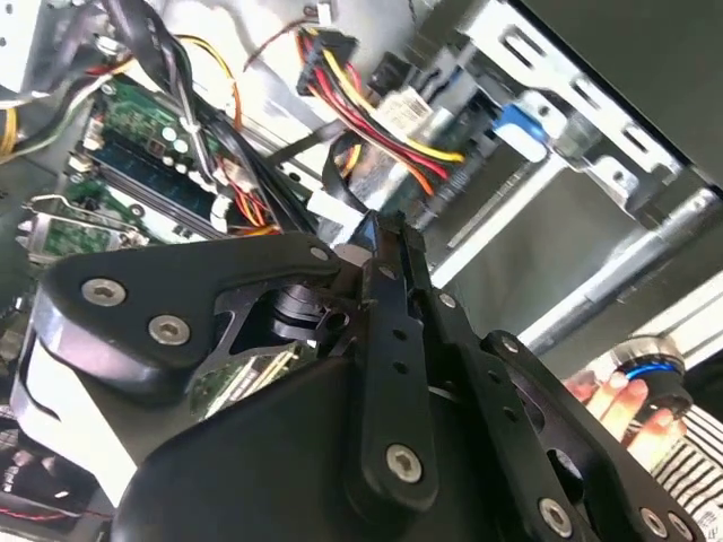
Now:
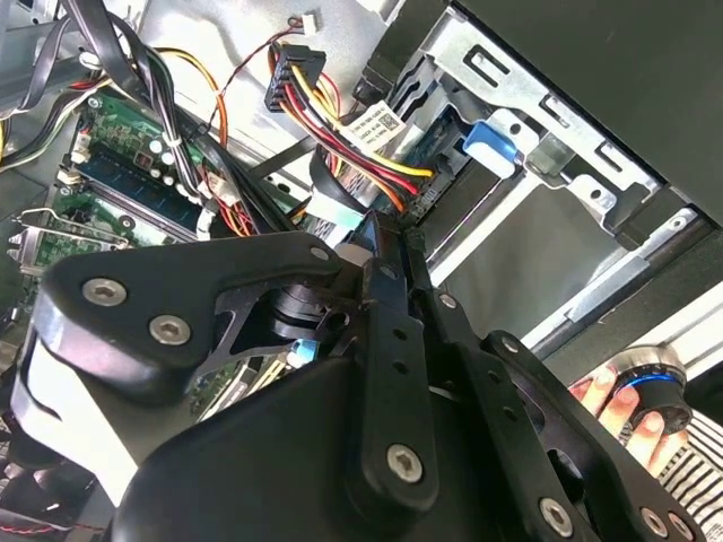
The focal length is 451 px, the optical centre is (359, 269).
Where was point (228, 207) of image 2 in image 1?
[244, 193]
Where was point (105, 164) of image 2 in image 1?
[118, 151]
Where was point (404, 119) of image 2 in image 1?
[429, 105]
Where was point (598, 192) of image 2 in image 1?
[620, 174]
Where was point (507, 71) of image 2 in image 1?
[542, 52]
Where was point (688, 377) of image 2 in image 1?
[686, 366]
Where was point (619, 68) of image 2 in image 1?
[651, 50]
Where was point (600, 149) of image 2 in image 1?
[627, 130]
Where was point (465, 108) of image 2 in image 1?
[494, 92]
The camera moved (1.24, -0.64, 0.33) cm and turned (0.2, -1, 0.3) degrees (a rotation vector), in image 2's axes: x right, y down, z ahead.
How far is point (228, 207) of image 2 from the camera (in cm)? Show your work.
Same point in image 1: (244, 193)
Lens distortion: small
With the camera's turn undone = (244, 193) rotated by (-0.2, 1, -0.3) degrees = (252, 196)
Parallax in x = 252 - 228 = 24 px
Pixels from centre = 252 - 359 = -107 px
Depth = (focal length × move right - pixels from centre × move ahead) / parallax = (451 × 1.24 - (-107) × 0.33) / 24 = (559.24 - (-35.31)) / 24 = 594.55 / 24 = 24.8 cm
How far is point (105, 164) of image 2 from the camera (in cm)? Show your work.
Same point in image 1: (118, 151)
Lens distortion: small
With the camera's turn undone = (118, 151) rotated by (-0.2, 1, -0.3) degrees = (128, 155)
Parallax in x = 128 - 105 = 23 px
Pixels from centre = 128 - 359 = -231 px
Depth = (focal length × move right - pixels from centre × move ahead) / parallax = (451 × 1.24 - (-231) × 0.33) / 23 = (559.24 - (-76.23)) / 23 = 635.47 / 23 = 27.6 cm
